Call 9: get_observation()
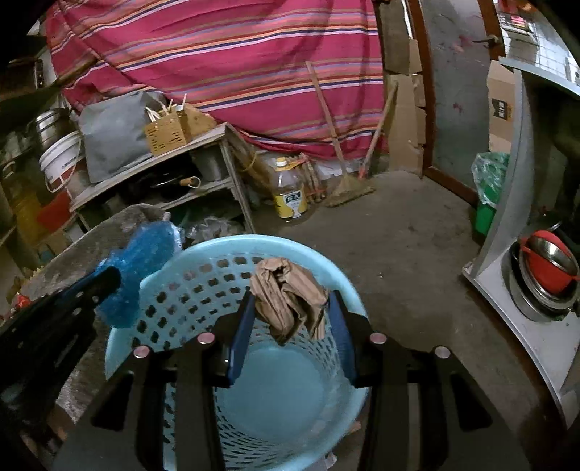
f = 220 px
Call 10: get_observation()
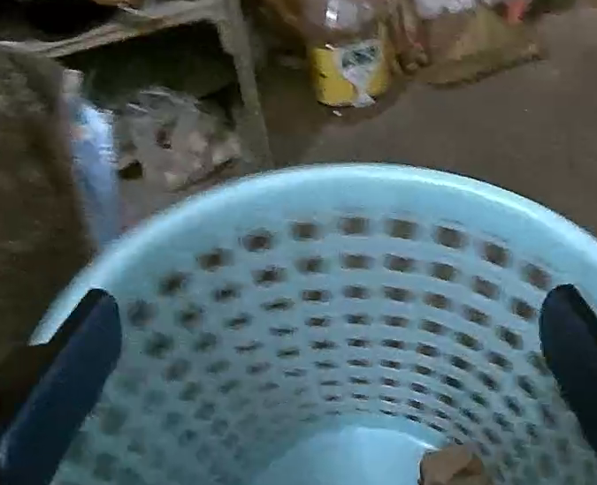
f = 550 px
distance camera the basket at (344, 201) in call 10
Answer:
approximately 10.2 in
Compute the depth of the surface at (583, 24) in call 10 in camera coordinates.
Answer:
approximately 50.4 in
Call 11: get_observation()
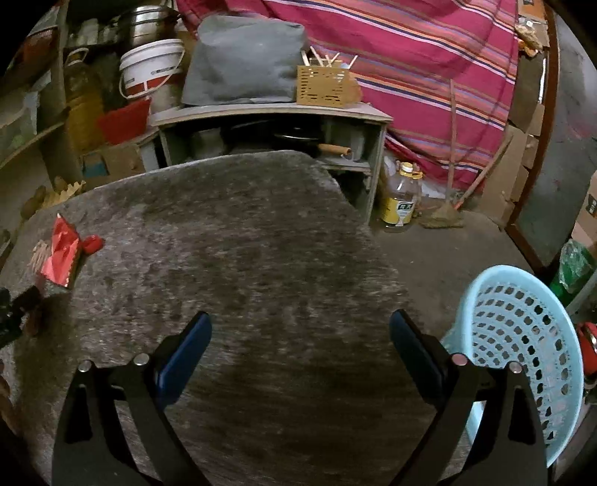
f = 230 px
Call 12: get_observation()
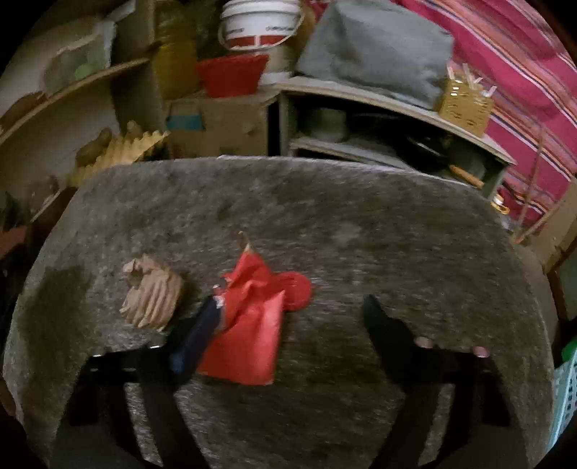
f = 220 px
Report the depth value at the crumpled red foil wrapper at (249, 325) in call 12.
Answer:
approximately 4.9 in
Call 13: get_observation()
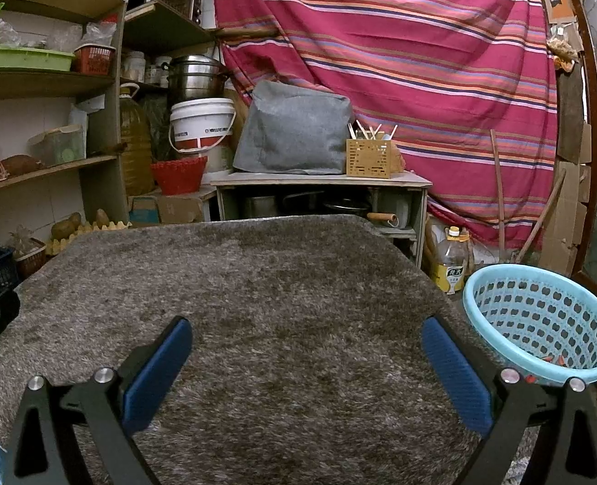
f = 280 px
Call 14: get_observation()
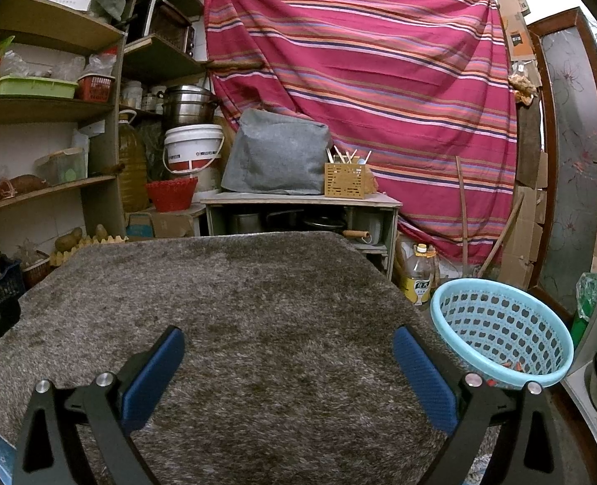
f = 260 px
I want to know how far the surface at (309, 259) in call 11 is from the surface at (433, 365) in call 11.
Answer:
approximately 6.0 in
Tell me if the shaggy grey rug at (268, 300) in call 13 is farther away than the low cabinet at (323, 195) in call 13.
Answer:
no
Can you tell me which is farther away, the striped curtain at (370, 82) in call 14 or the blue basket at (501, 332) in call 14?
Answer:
the striped curtain
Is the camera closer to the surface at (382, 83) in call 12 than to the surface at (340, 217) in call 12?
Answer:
no
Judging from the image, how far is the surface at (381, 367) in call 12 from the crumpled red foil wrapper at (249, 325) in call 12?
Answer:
approximately 3.9 in
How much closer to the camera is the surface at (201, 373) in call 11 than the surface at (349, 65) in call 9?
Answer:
33.0 in
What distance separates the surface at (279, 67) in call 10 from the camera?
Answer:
approximately 48.5 in
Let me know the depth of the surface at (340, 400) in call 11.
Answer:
approximately 4.7 in
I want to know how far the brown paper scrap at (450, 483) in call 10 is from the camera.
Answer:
approximately 13.4 in
